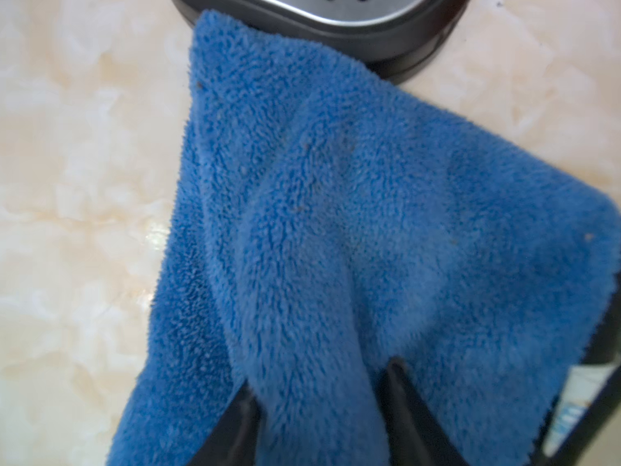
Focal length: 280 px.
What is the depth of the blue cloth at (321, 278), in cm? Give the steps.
Physical size: about 14.6 cm
Opposite edges: (167, 247), (593, 333)
Apparent size = sqrt((593 - 167)^2 + (333 - 247)^2) = 435 px
Distance = focal length * physical size / apparent size = 280 * 14.6 / 435 = 9.4 cm
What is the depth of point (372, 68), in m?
0.090
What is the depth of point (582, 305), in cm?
9.1
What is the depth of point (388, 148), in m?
0.093
